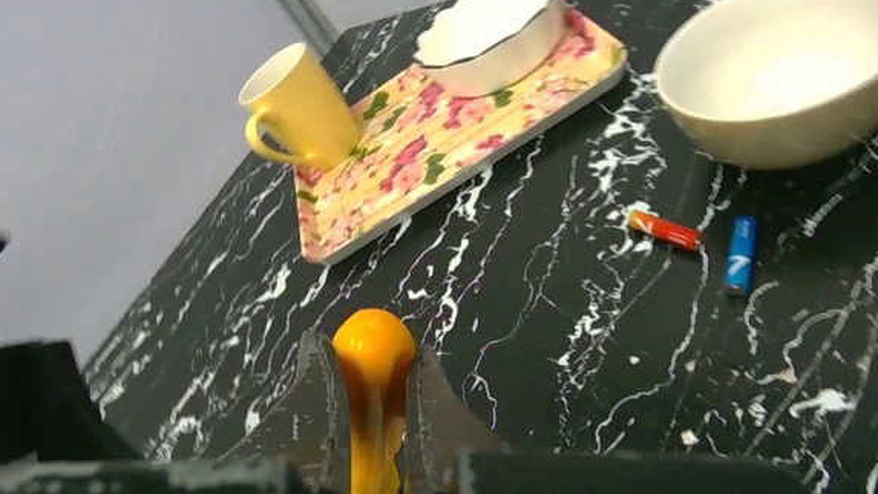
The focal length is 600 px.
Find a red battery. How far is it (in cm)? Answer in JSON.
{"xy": [662, 229], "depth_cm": 32.8}
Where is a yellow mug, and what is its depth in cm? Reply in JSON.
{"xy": [299, 108], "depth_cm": 54.6}
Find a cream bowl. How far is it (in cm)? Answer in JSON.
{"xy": [779, 62], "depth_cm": 31.9}
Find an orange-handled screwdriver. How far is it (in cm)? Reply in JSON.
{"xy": [376, 395], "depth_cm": 12.3}
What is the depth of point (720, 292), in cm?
29.8
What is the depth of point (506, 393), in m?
0.332
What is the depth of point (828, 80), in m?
0.302
